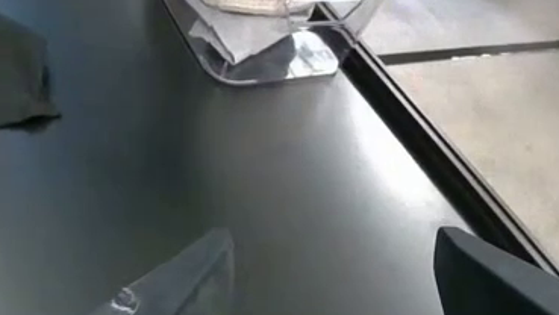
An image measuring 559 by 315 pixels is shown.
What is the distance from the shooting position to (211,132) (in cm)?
39.5

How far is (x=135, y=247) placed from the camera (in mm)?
311

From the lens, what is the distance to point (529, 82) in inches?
94.35

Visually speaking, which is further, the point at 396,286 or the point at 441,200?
the point at 441,200

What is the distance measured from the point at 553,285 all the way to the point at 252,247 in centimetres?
27.1

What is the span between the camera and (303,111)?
0.445m

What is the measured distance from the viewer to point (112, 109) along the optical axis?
1.250 feet

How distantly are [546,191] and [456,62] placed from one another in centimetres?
75.7

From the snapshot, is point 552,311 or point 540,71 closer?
point 552,311

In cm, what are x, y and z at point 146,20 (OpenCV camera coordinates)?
(-12.4, -12.8, 46.7)

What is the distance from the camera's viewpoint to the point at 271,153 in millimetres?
399

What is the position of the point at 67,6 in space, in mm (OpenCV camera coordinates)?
(-188, -134, 446)

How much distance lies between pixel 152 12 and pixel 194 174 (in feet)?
0.649

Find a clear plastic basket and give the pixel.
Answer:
(270, 29)

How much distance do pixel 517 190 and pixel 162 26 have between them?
169.6cm

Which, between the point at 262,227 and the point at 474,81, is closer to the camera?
the point at 262,227

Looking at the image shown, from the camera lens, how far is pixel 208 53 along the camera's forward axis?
44.7 centimetres

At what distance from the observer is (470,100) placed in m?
2.127
